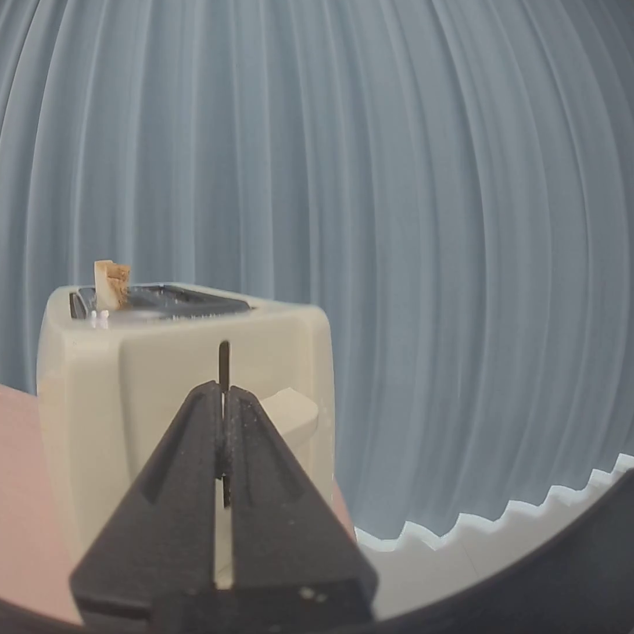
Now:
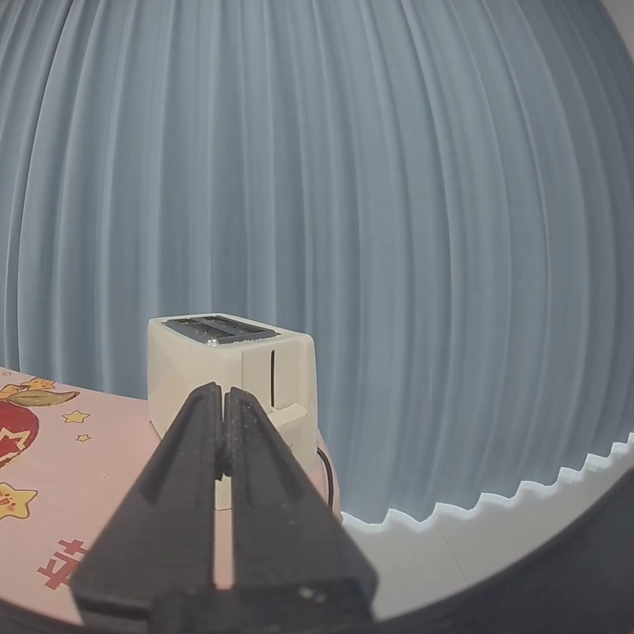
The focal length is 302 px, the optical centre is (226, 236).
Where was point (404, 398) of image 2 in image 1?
[429, 399]
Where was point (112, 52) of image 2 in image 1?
[90, 15]
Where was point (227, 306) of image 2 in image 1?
[214, 289]
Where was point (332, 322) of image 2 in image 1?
[343, 308]
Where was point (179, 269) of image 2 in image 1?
[158, 247]
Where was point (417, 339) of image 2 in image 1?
[445, 326]
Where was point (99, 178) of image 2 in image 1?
[73, 149]
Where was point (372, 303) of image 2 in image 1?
[390, 284]
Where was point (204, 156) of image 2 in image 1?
[187, 115]
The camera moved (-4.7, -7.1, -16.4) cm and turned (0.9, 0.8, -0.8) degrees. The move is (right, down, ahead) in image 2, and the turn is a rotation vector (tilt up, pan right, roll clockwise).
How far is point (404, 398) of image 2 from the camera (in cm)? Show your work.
Same point in image 1: (429, 399)
Lens distortion: too large to triangulate
Depth by eye ≈ 82.5 cm
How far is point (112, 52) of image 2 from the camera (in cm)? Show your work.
Same point in image 1: (90, 15)
Lens distortion: too large to triangulate
Depth by eye ≈ 117.8 cm
